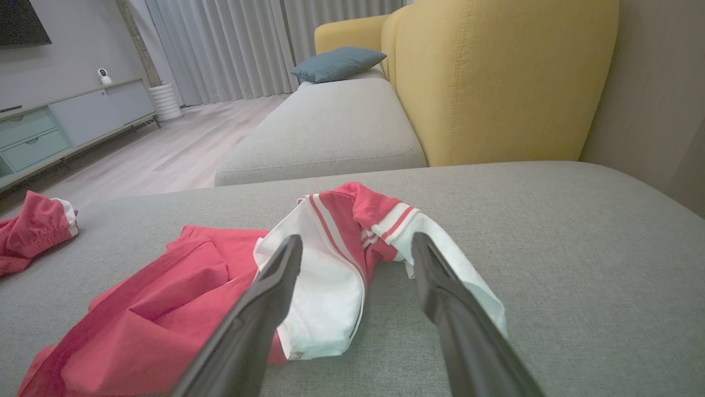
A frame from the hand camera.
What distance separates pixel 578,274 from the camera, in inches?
Approximately 10.0 in.
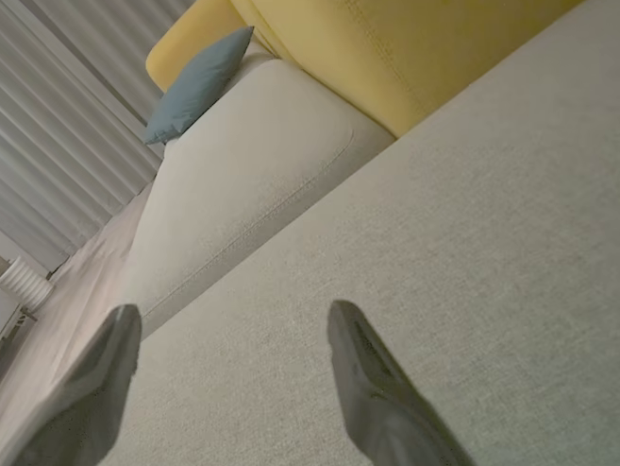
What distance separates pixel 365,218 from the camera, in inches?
Approximately 15.0 in.
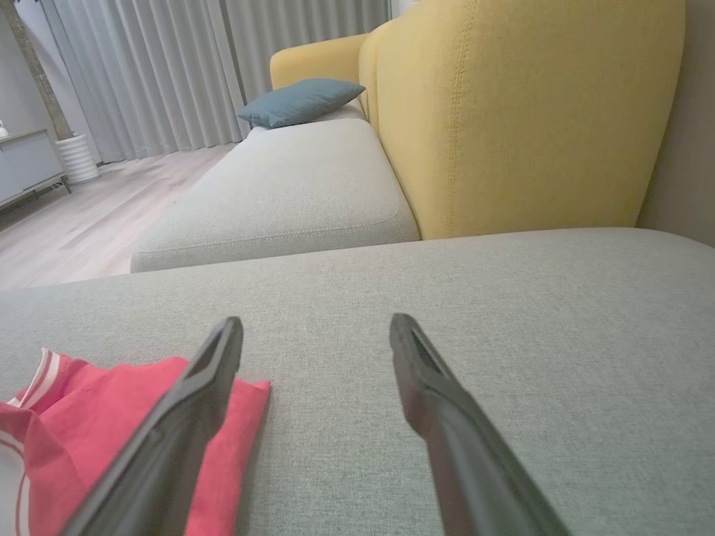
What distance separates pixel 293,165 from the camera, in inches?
Approximately 37.0 in.
